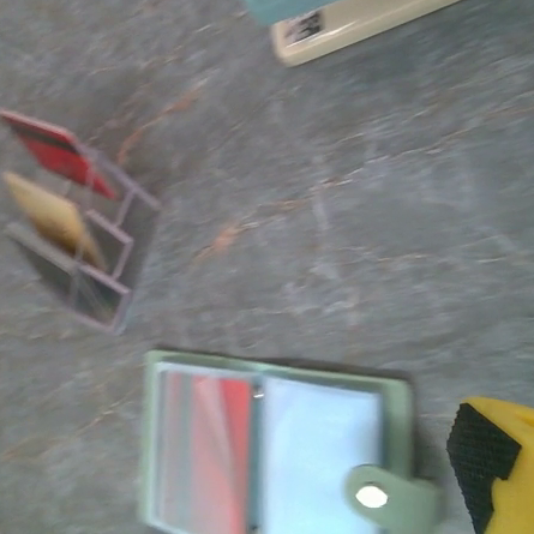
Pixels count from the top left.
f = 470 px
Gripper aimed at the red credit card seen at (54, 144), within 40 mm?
No.
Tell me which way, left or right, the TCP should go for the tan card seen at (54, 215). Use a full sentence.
From the hand's current position, the tan card seen at (54, 215) is to the left.
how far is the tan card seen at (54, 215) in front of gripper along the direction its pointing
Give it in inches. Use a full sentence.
The approach depth from the fingertips to the tan card seen at (54, 215) is about 8.4 in.
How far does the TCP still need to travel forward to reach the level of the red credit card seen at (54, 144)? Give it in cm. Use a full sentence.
The forward distance from the fingertips along the approach axis to the red credit card seen at (54, 144) is 21.0 cm.
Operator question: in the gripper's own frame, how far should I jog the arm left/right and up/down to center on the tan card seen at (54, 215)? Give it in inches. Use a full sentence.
In the gripper's frame, pointing the fingers straight at the tan card seen at (54, 215) calls for a shift of 4.1 in to the left and 1.8 in down.
